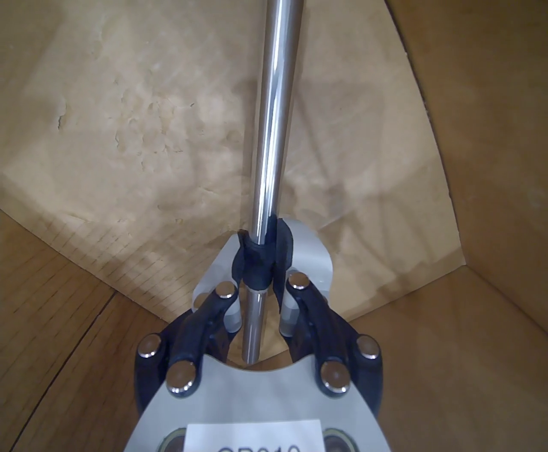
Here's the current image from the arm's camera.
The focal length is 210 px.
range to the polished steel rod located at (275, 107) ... 9.1 centimetres.
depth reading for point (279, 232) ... 10.8 centimetres.
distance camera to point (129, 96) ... 9.7 centimetres.
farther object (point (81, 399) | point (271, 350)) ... Point (271, 350).
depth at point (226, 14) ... 8.5 centimetres.
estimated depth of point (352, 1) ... 8.4 centimetres.
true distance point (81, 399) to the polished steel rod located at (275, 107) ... 17.8 centimetres.
